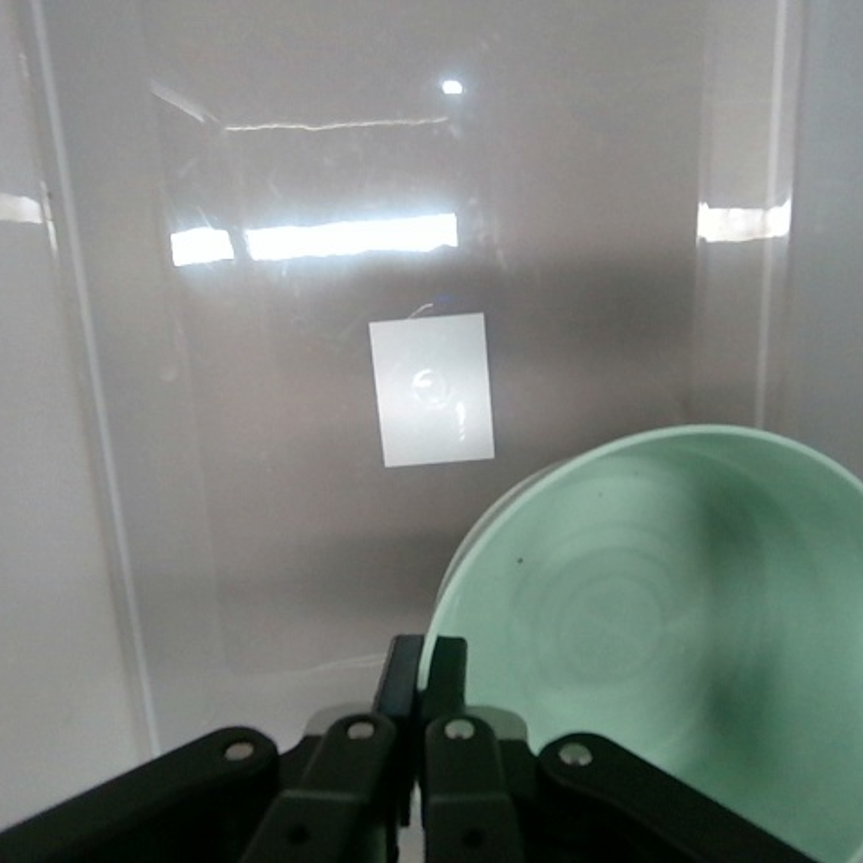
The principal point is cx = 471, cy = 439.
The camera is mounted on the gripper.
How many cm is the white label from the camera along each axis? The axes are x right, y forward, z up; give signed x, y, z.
(-1.2, 22.1, 1.6)
